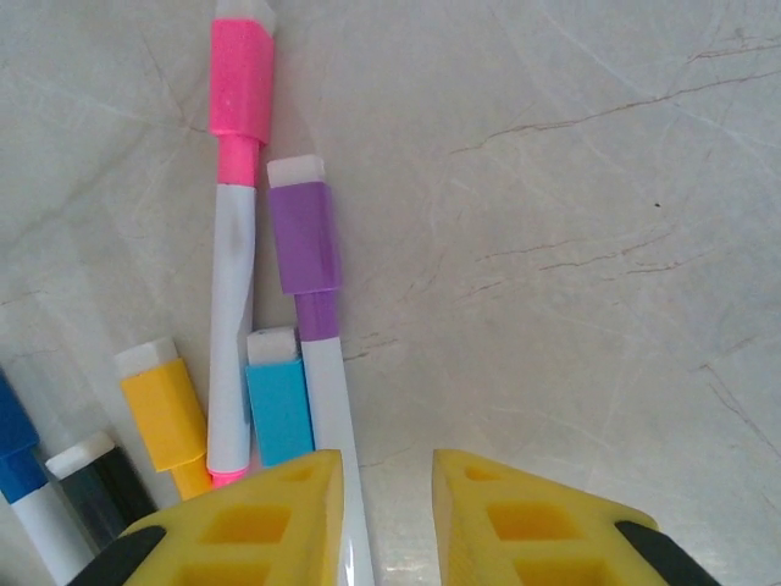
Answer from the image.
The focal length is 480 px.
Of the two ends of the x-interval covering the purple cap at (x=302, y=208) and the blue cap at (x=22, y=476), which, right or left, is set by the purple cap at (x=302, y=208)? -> right
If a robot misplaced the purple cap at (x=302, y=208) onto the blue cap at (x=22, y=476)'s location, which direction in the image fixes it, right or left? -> right
